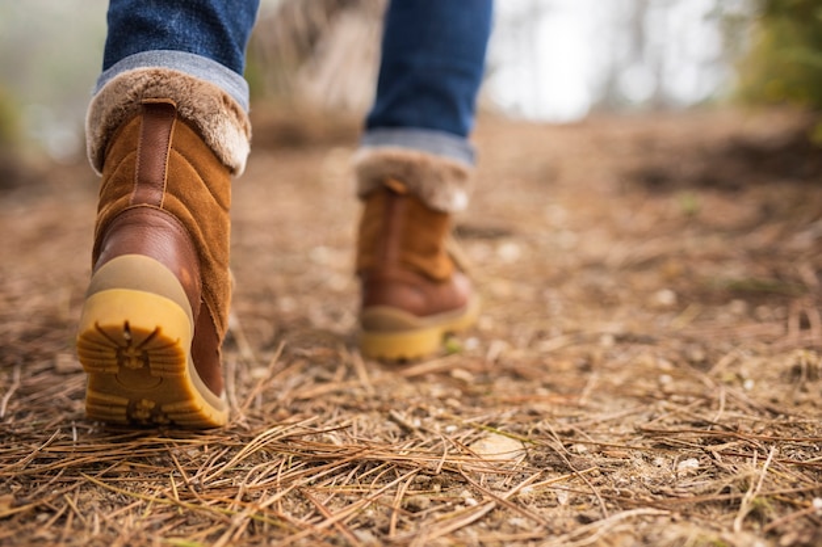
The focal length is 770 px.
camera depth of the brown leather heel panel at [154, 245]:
58.6 centimeters.
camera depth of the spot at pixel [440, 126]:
83.4 centimeters.
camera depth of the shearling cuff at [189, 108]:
60.8 centimeters.
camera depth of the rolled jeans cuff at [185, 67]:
60.1 centimeters.
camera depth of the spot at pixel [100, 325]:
54.6 centimeters.
